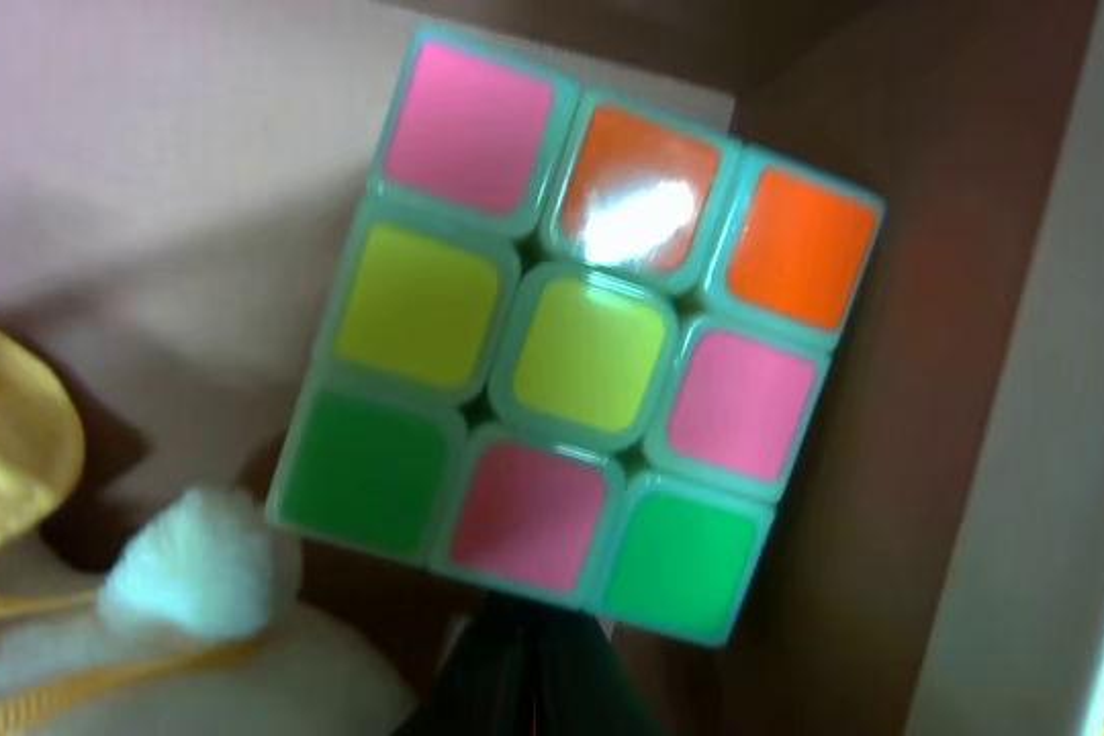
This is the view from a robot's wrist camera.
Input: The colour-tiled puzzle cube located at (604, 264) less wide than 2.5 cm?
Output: no
